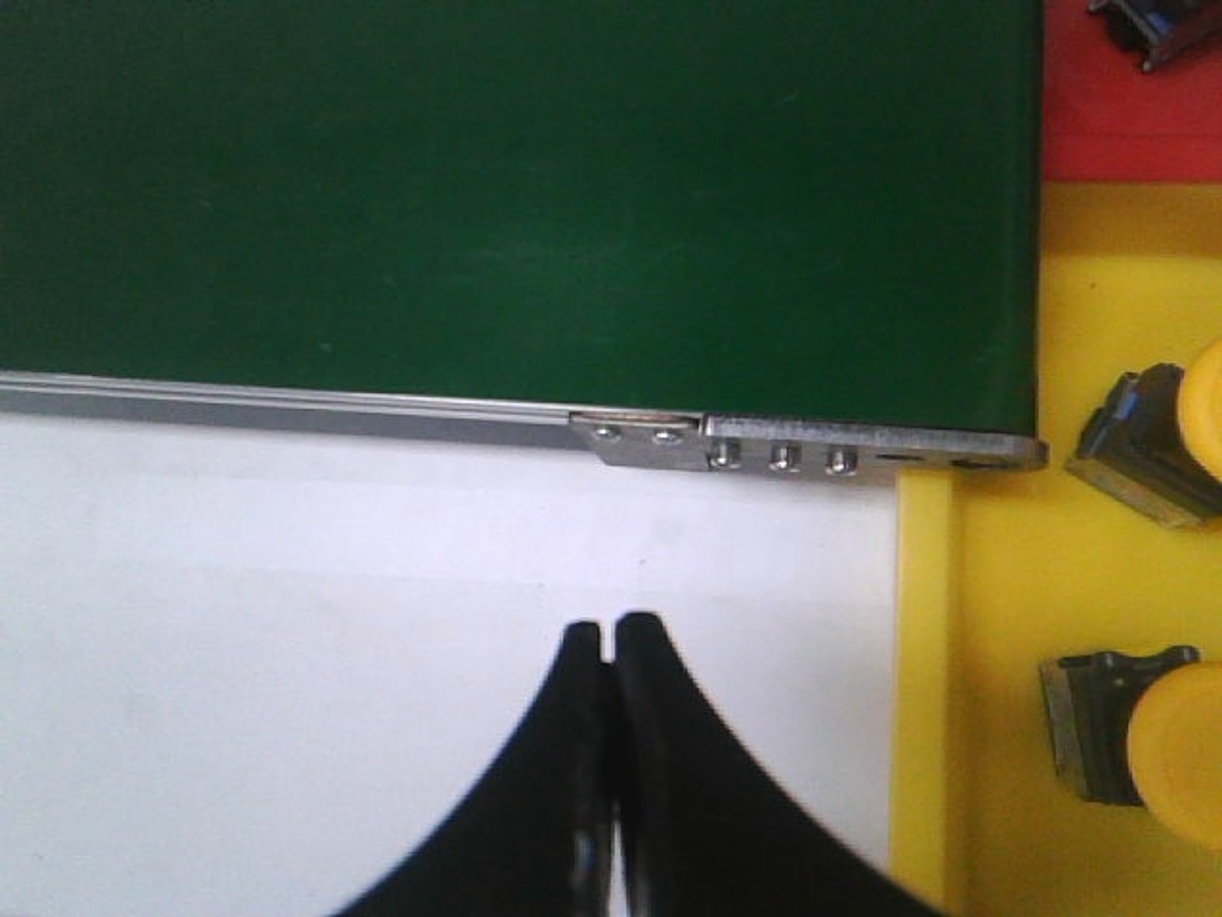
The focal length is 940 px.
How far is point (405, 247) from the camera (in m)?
0.246
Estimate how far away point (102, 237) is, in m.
0.258
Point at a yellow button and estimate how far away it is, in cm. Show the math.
Pixel: (1177, 717)
Edges: (1174, 671), (1174, 830)
Size in the image = 830 - 671 = 159 px
Physical size ≈ 3.2 cm
Distance from the camera = focal length · physical size / size in the image = 940 · 3.2 / 159 = 18.9 cm
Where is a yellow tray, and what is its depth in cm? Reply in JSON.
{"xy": [1024, 568], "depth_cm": 27.6}
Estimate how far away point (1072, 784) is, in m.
0.252
